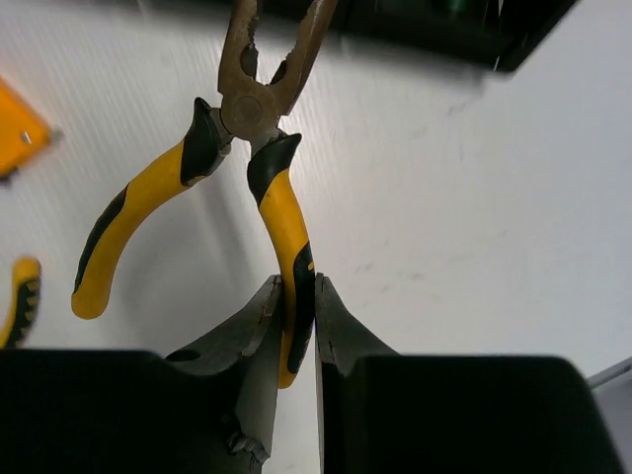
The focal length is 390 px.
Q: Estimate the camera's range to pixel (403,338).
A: Estimated at 30.5 centimetres.
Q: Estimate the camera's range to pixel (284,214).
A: Estimated at 12.7 centimetres.
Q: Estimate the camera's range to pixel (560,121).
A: Estimated at 30.1 centimetres.
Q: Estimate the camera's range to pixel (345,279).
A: Estimated at 28.3 centimetres.
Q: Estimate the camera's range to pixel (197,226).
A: Estimated at 25.0 centimetres.
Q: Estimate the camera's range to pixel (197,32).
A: Estimated at 22.9 centimetres.
